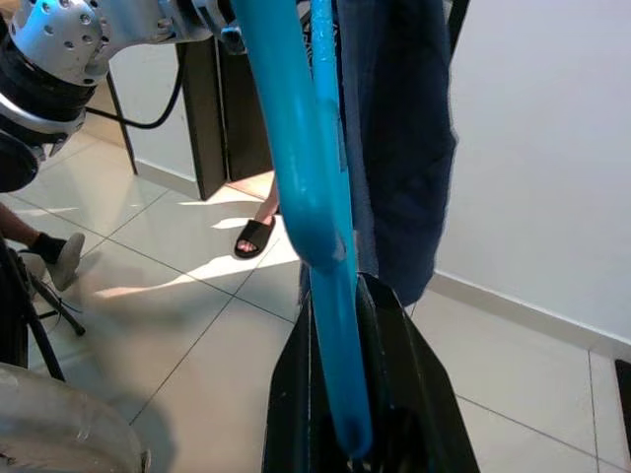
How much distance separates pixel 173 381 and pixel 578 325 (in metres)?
1.09

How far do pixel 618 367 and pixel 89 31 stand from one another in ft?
4.48

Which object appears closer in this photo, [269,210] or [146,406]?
[146,406]

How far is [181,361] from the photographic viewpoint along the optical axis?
1036 mm

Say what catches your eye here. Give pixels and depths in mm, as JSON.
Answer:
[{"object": "black sandal", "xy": [254, 234], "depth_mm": 1328}]

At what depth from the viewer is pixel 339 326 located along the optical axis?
0.200ft

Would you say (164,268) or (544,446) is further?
(164,268)

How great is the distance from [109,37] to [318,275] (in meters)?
0.27

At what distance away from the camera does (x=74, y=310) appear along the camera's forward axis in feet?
3.59

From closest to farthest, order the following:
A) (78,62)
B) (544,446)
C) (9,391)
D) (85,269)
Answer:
(78,62) → (9,391) → (544,446) → (85,269)

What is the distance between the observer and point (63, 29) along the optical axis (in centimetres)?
24.6

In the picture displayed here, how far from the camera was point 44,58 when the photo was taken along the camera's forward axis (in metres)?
0.26

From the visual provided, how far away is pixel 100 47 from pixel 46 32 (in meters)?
0.03

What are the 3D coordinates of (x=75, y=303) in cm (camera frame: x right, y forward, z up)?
(-67.3, 111.1, -20.7)

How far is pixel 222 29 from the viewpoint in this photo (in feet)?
0.77

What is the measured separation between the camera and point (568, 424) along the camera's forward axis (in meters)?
0.97

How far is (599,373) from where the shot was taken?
41.82 inches

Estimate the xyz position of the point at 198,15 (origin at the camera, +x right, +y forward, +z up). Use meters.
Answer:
(-0.071, 0.241, 0.130)
